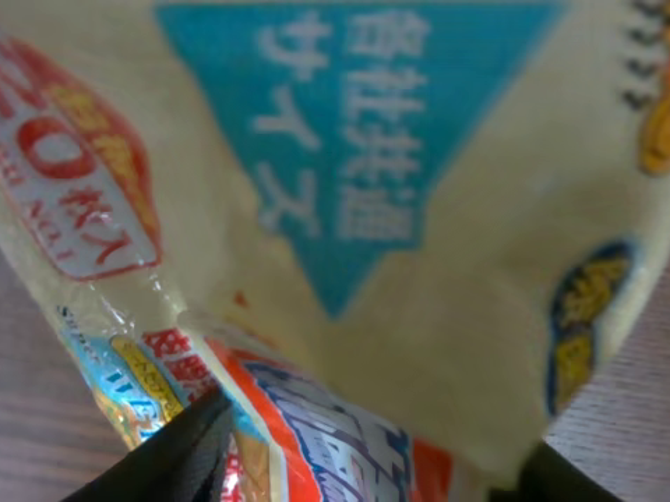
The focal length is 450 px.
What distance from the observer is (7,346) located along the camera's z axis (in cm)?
11.3

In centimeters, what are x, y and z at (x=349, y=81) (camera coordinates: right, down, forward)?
(0.3, -2.8, 7.6)

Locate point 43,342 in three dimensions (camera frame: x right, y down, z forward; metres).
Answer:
(-0.072, 0.023, 0.112)

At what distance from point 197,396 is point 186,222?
0.037m

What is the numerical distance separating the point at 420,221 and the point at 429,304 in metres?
0.016

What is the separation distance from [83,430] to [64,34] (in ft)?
0.338

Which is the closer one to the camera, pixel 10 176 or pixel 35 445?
pixel 10 176

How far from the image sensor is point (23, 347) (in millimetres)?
113

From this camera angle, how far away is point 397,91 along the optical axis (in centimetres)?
7.7

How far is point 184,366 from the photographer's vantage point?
92 mm

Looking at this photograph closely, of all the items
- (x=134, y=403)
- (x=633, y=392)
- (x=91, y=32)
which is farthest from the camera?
(x=633, y=392)

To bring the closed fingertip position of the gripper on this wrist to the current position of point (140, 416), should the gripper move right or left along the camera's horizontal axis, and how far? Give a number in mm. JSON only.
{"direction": "left", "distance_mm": 45}

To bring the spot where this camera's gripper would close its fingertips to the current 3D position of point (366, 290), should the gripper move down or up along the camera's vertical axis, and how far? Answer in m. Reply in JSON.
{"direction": "up", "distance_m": 0.027}

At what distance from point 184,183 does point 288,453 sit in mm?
54

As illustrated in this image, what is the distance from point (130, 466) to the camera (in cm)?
6.3

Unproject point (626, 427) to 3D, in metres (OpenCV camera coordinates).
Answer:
(0.083, 0.051, 0.127)

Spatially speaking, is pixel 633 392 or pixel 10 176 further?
pixel 633 392

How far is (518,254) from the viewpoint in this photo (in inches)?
3.42

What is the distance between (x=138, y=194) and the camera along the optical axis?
84 mm

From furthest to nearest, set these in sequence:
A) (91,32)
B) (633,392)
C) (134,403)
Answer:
(633,392) → (134,403) → (91,32)

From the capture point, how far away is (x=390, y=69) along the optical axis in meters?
0.075

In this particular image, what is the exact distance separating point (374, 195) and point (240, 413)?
0.159 feet

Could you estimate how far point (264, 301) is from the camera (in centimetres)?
8.5

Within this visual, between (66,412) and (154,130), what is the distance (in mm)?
88

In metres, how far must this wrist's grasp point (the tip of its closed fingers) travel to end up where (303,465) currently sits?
0.014

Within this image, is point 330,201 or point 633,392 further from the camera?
point 633,392

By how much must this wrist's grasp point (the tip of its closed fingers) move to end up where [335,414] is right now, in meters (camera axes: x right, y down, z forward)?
(-0.001, -0.006, -0.016)
